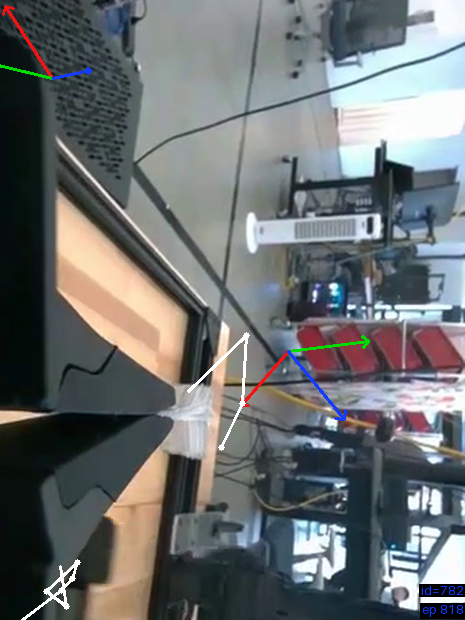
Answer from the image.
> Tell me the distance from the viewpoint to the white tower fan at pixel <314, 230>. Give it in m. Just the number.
3.30
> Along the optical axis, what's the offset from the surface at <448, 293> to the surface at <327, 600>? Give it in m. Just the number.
-4.24
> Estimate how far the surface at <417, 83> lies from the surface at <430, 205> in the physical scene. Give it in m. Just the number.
1.72
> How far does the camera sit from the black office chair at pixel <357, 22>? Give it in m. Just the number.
4.15
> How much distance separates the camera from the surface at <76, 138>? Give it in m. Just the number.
0.69
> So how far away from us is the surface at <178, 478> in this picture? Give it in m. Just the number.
0.61
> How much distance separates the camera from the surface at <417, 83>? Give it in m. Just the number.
4.96
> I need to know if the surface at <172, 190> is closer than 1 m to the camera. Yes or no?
no
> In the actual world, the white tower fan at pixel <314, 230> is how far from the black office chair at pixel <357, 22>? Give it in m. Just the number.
2.06
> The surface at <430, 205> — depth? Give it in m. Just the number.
3.98
